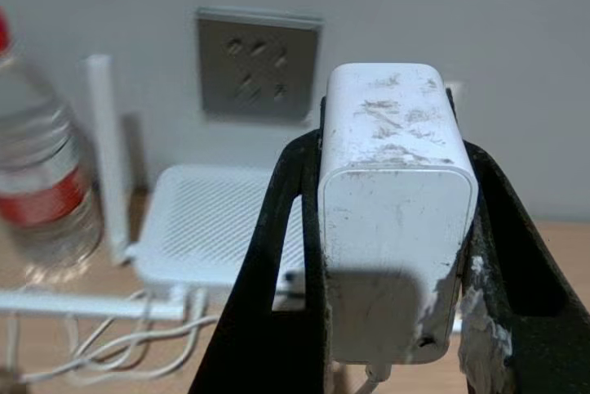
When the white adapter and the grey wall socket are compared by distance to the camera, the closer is the white adapter.
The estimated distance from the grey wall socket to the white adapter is 329mm.
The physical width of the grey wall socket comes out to 89mm.
